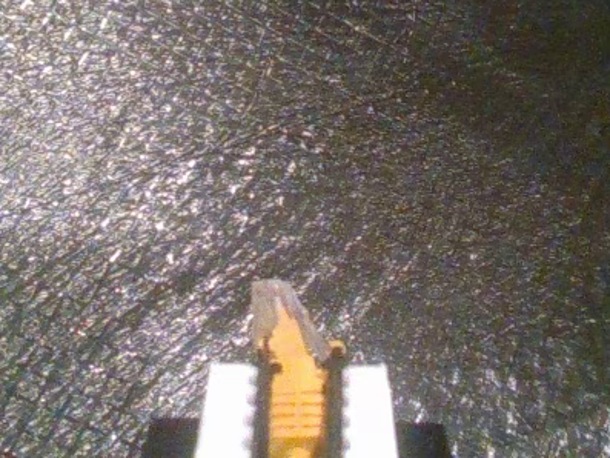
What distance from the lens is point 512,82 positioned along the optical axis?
1.260 feet

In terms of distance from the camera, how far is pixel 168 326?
0.335m

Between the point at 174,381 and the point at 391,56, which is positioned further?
the point at 391,56

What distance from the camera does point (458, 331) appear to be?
363 millimetres

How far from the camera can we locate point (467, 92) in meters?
0.378

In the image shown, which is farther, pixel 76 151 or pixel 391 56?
pixel 391 56

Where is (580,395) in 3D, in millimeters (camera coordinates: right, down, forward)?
(108, 65, 374)

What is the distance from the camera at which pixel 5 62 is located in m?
0.330

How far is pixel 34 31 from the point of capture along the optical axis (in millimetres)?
334

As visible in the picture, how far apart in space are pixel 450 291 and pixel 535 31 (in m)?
0.117

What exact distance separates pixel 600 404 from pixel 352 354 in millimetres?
104

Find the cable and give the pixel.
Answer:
[291,409]

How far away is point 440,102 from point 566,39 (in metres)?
0.067

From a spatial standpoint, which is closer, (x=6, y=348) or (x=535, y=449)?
(x=6, y=348)

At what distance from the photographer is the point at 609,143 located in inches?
15.41

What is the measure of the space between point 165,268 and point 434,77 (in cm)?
13.2

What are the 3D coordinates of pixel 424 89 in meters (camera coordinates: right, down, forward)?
(0.048, -0.056, 0.373)

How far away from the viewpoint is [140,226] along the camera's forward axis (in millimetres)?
337
